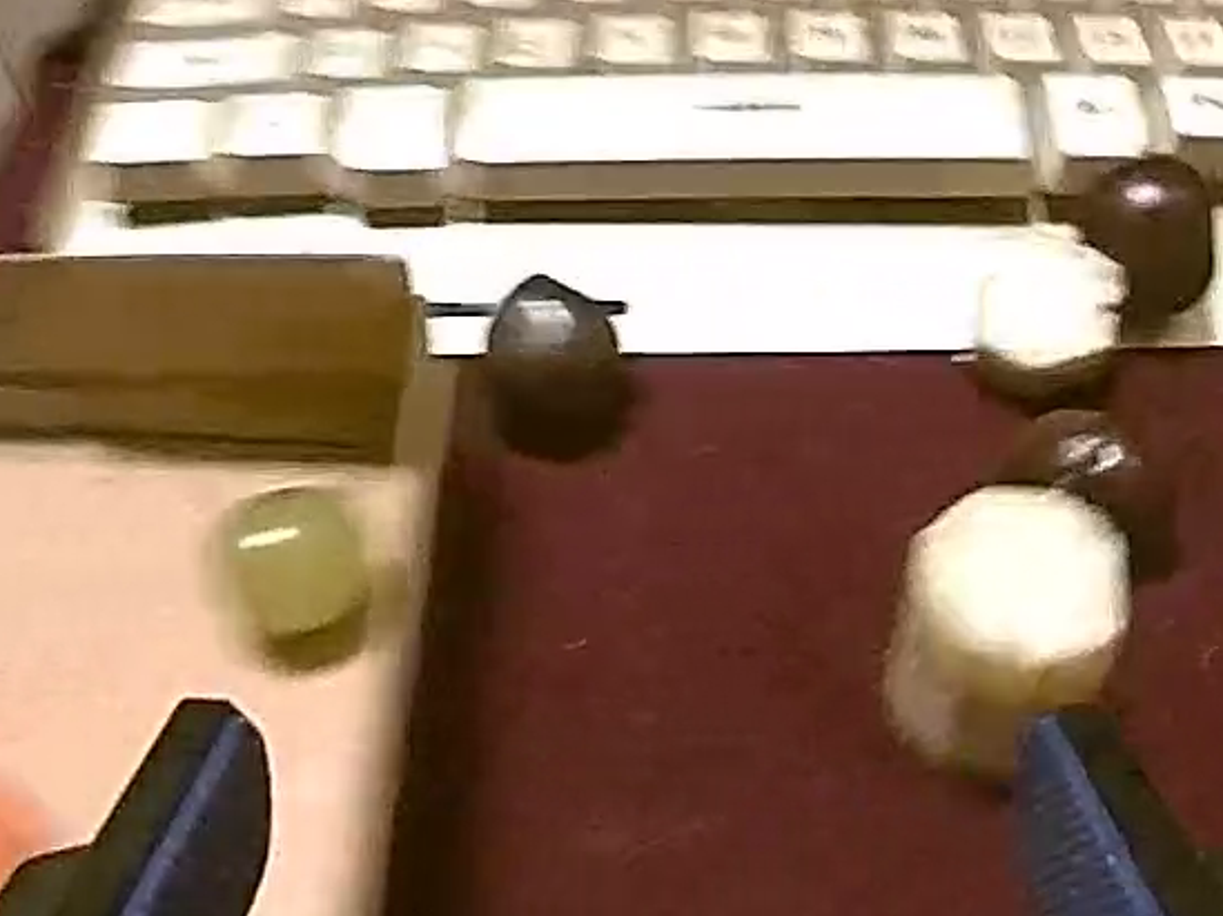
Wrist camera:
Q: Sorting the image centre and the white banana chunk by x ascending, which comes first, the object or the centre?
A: the centre
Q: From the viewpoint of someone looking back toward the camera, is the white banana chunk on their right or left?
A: left
